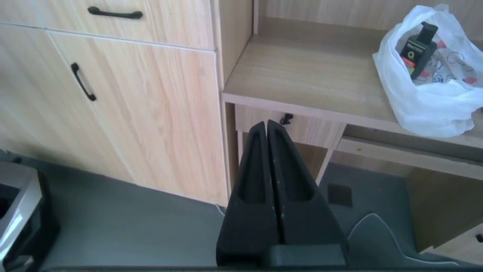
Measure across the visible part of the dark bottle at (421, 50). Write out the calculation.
True size ≈ 5.7 cm
Opposite edges: (407, 41), (430, 56)
Size in pixels = √((430 - 407)² + (56 - 41)²) = 27 px
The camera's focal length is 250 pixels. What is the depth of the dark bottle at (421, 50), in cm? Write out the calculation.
Depth = focal length × true size / size in pixels = 250 × 5.7 / 27 = 52.8 cm
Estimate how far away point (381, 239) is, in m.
0.906
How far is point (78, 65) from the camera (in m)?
0.573
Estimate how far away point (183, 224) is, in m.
0.928
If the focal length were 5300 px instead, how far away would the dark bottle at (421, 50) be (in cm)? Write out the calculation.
Depth = focal length × true size / size in pixels = 5300 × 5.7 / 27 = 1118.9 cm
